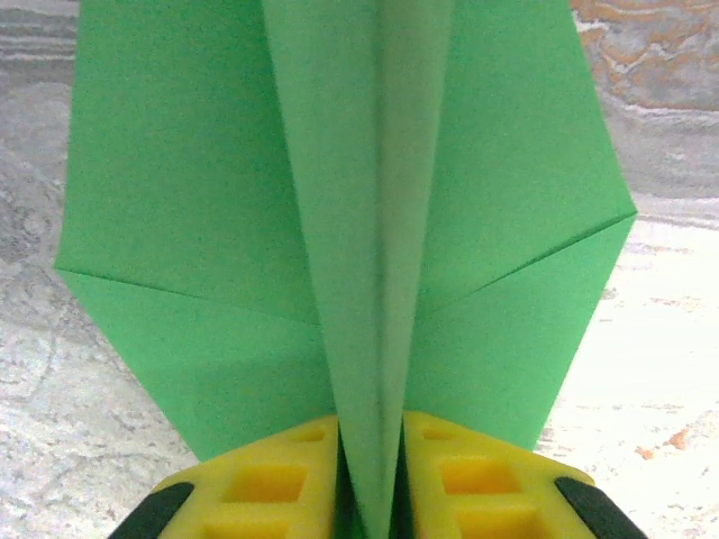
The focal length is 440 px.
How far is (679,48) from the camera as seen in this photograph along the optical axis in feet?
0.261

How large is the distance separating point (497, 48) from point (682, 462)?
9.9 centimetres

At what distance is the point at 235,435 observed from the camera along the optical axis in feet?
0.299

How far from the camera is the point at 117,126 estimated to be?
7.7 centimetres

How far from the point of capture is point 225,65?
7.6cm

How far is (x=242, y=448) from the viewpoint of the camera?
0.075 meters

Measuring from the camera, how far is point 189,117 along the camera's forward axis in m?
0.077

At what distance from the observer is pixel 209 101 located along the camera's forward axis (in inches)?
3.02

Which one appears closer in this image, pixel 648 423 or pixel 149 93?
pixel 149 93

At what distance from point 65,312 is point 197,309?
0.085 ft

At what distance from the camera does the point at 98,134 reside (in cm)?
7.7

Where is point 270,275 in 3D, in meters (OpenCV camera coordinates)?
(-0.018, 0.001, 0.084)

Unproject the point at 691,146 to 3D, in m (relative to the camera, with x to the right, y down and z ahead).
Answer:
(0.063, -0.024, 0.084)

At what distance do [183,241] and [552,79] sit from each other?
73 mm

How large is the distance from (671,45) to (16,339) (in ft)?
0.444

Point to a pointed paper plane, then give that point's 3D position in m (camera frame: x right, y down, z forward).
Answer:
(202, 202), at (-0.030, -0.012, 0.080)
